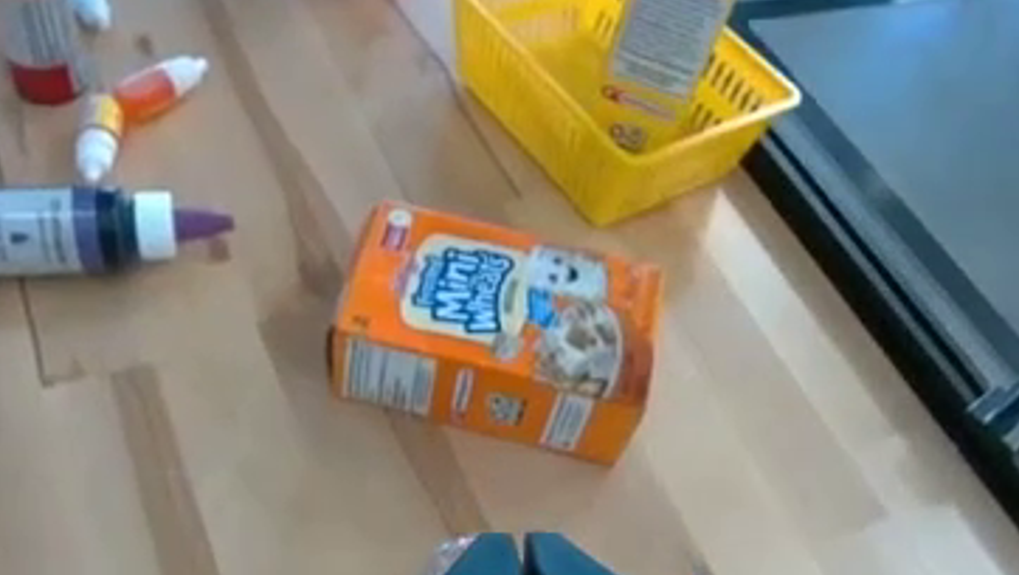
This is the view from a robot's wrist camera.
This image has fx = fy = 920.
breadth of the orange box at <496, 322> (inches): 3
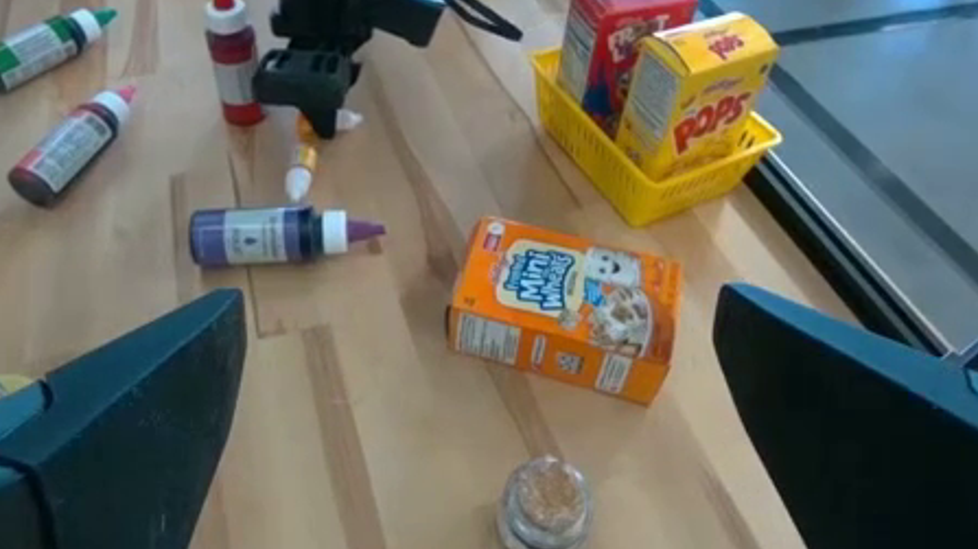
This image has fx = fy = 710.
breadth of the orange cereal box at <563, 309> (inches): 3
